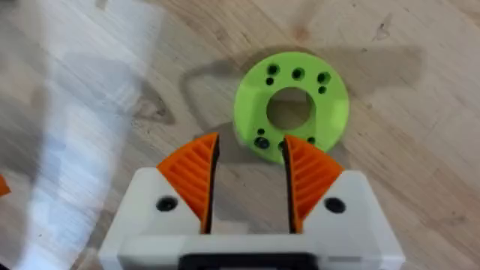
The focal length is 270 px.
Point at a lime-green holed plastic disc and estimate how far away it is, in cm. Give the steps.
Location: (294, 68)
Edge pixels: (234, 119), (346, 90)
Size in pixels = √((346 − 234)² + (119 − 90)²) = 116 px
Real size ≈ 9.1 cm
Distance from the camera = focal length × real size / size in pixels = 270 × 9.1 / 116 = 21.2 cm
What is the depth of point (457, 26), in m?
0.212
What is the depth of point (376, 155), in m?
0.238
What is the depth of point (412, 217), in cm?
24.9
